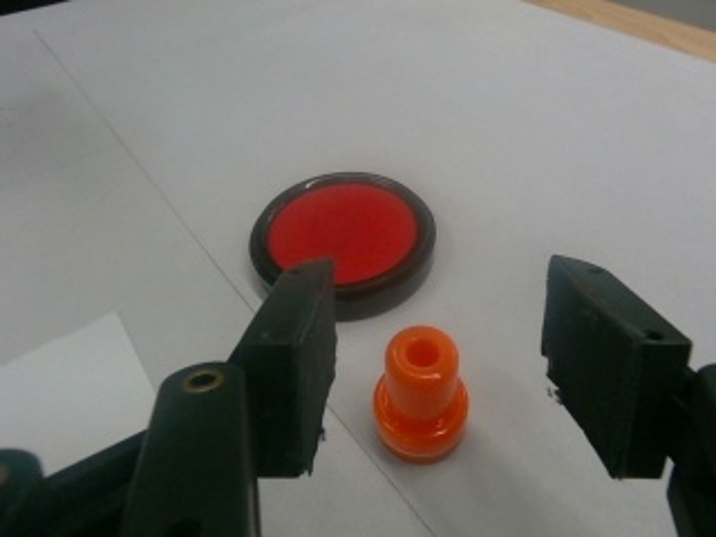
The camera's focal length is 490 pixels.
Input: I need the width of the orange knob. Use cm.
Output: 2.5 cm
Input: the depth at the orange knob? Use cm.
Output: 11.8 cm
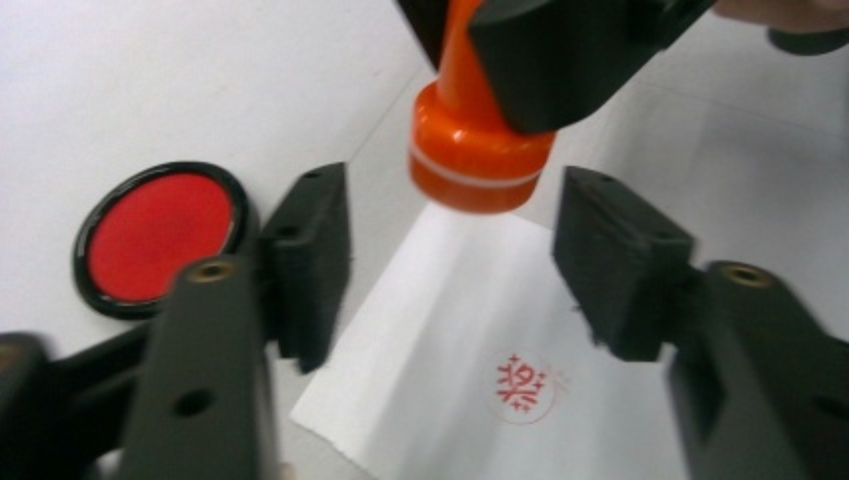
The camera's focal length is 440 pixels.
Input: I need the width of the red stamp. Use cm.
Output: 2.1 cm
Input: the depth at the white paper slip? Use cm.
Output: 14.0 cm
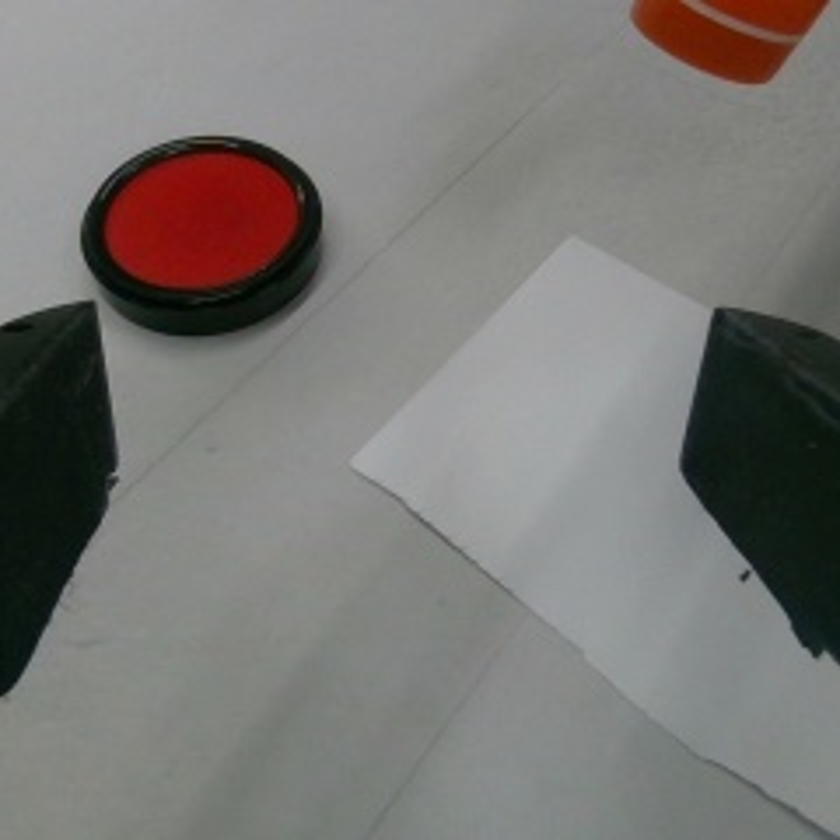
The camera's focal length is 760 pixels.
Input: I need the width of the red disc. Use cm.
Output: 5.5 cm
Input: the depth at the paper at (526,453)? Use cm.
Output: 18.9 cm
